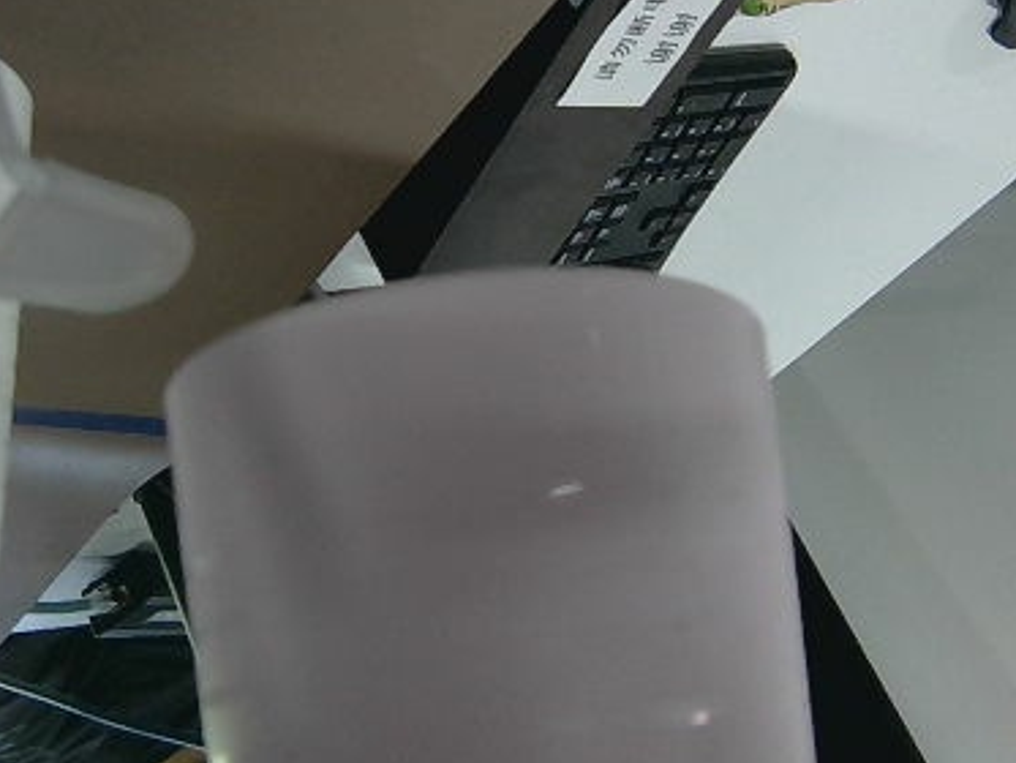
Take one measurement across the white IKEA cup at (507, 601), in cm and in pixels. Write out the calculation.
True size ≈ 6.5 cm
Endpoints: (196, 637), (792, 569)
Size in the image = sqrt((792 - 196)^2 + (637 - 569)^2) = 600 px
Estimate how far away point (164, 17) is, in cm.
34.1
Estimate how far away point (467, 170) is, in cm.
53.6
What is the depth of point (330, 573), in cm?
12.0
